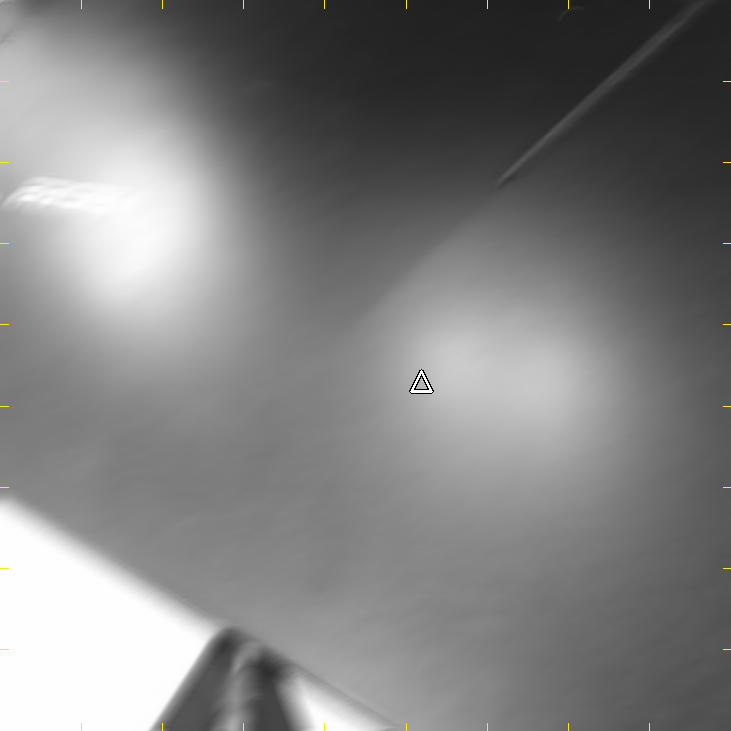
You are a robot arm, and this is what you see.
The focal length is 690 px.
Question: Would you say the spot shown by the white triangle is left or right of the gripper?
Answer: right

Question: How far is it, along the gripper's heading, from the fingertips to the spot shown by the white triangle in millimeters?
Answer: 31 millimetres

